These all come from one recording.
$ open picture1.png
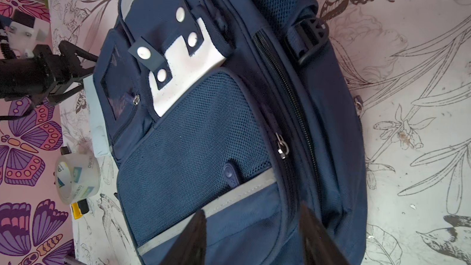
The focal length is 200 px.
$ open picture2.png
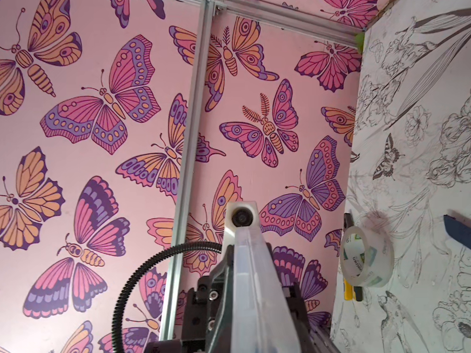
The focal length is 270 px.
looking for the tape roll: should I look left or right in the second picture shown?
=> right
